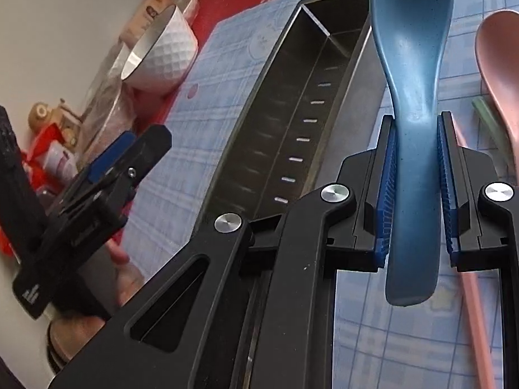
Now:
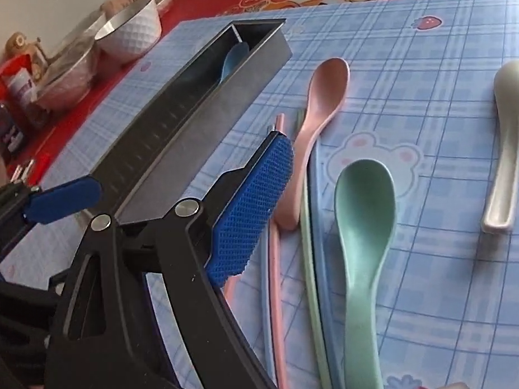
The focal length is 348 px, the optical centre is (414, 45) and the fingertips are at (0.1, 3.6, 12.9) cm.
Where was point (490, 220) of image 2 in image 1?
out of view
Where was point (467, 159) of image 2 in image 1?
out of view
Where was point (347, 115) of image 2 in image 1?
out of view
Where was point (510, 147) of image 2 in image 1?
out of view
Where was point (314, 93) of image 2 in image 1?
[492, 70]
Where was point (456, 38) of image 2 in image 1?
out of view
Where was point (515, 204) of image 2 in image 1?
out of view
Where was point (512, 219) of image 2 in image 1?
out of view
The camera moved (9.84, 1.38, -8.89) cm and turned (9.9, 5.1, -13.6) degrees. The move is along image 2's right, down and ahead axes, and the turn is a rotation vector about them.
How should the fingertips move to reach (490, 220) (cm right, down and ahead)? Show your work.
In image 1: out of view, so can't triangulate
Depth by eye ≈ 15.3 cm
Right of the camera ≈ 3.7 cm
Down from the camera ≈ 8.6 cm
Offset = (right, down, depth) - fingertips = (3.7, 8.6, 15.3) - (0.1, 3.6, 12.9) = (3.6, 5.0, 2.4) cm
Is that point where the fingertips would close? no
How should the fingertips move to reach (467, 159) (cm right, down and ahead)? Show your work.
In image 1: out of view, so can't triangulate
Depth by eye ≈ 20.5 cm
Right of the camera ≈ 3.3 cm
Down from the camera ≈ 7.1 cm
Offset = (right, down, depth) - fingertips = (3.3, 7.1, 20.5) - (0.1, 3.6, 12.9) = (3.2, 3.5, 7.6) cm
Is that point where the fingertips would close? no
